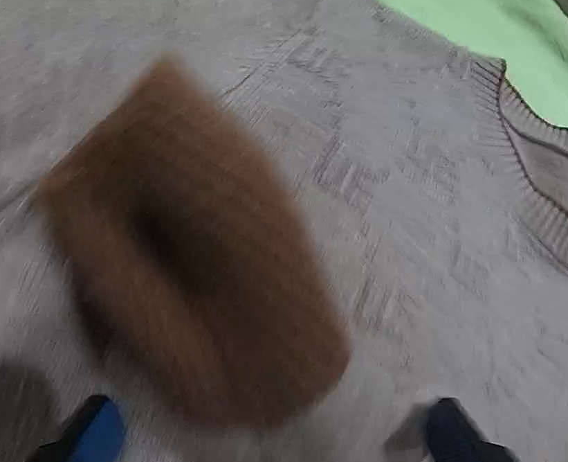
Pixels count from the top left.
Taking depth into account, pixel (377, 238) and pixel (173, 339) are 8 cm apart.
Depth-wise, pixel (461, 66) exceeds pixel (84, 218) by 10 cm.
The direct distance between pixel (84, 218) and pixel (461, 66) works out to 19 cm.
